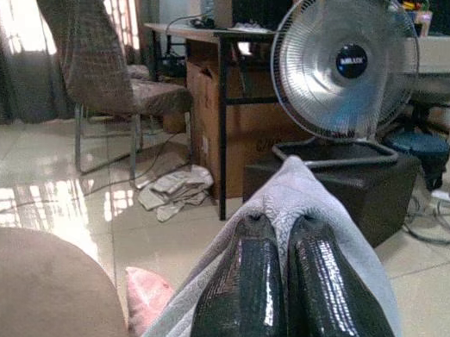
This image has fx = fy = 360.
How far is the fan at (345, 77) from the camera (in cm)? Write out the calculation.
Physical span ≈ 42.3 cm
Opposite edges: (272, 77), (416, 77)
Span in the image = 416 - 272 = 144 px
Depth = focal length × physical span / span in the image = 360 × 42.3 / 144 = 105.7 cm
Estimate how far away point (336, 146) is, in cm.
118.3
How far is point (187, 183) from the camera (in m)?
1.352
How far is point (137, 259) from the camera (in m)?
1.111
